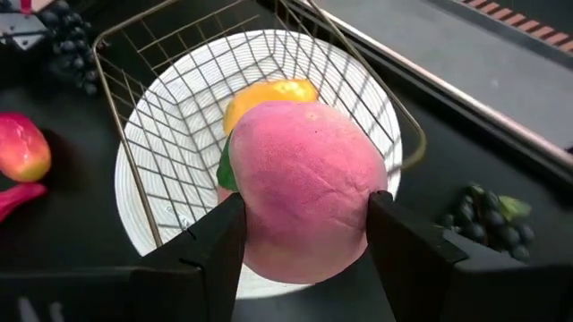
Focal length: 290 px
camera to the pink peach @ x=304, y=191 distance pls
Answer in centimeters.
9.8
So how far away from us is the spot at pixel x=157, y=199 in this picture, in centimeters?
36.5
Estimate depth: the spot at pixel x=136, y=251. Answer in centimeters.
34.7
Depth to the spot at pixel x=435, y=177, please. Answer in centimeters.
33.4
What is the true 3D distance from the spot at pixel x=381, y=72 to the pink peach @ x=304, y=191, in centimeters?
34.5
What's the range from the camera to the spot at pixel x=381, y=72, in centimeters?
39.3
